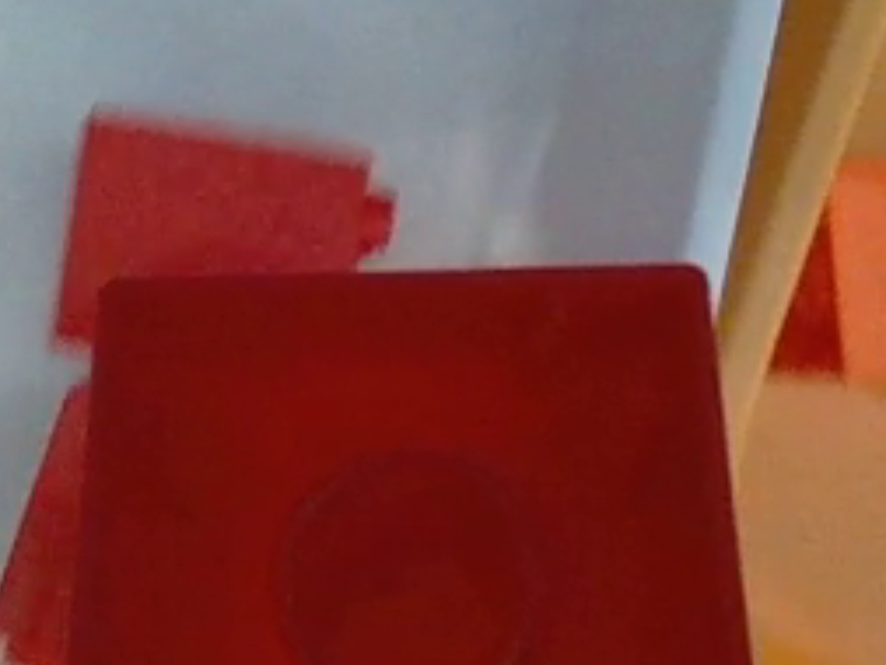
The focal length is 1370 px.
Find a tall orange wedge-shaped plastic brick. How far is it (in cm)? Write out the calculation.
Pixel: (877, 313)
Endpoints: (871, 159), (871, 379)
Span in the image = 379 - 159 = 220 px
Physical span ≈ 3.1 cm
Distance = focal length × physical span / span in the image = 1370 × 3.1 / 220 = 19.3 cm
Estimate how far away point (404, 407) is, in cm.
7.3
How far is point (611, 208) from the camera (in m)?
0.183
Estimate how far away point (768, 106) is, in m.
0.165
